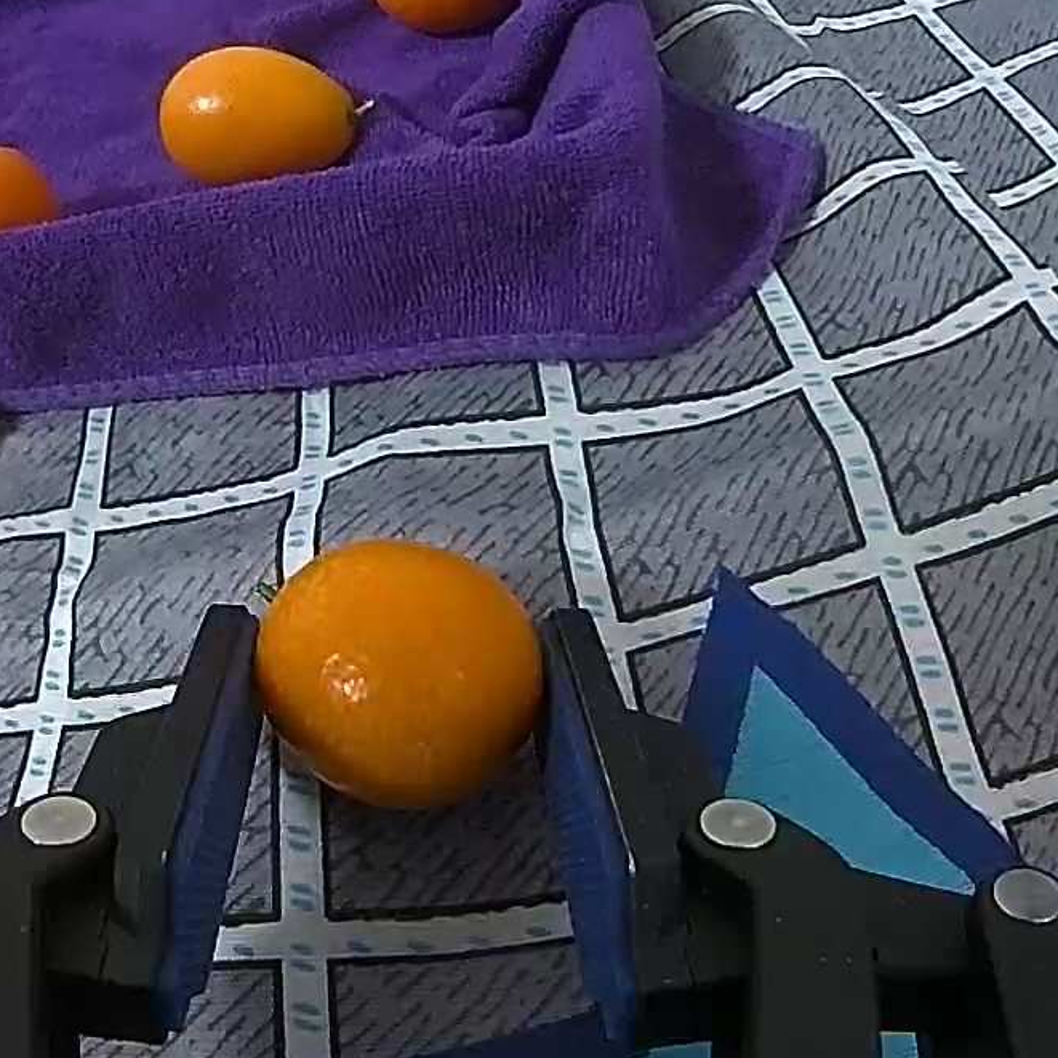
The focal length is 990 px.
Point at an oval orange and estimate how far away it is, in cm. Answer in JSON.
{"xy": [400, 693], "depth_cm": 10.0}
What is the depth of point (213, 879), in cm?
8.2
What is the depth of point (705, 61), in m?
0.215
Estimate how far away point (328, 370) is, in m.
0.172
